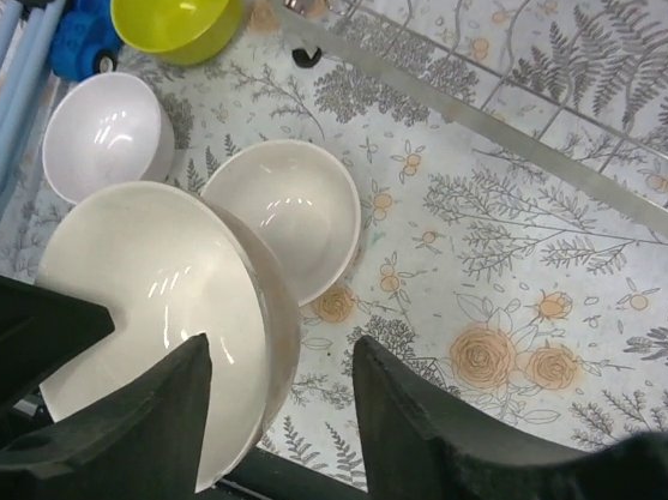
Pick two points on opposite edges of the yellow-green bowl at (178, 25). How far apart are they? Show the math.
Real size ≈ 10.1 cm
Edges: (115, 28), (238, 28)
Apparent size = 238 - 115 = 123 px
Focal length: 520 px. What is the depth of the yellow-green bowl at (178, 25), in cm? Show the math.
Distance from the camera = focal length × real size / apparent size = 520 × 10.1 / 123 = 42.7 cm
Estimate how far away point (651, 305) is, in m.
0.310
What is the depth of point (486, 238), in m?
0.348
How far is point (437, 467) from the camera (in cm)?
6.7
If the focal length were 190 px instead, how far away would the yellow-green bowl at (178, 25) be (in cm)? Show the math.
Distance from the camera = focal length × real size / apparent size = 190 × 10.1 / 123 = 15.6 cm
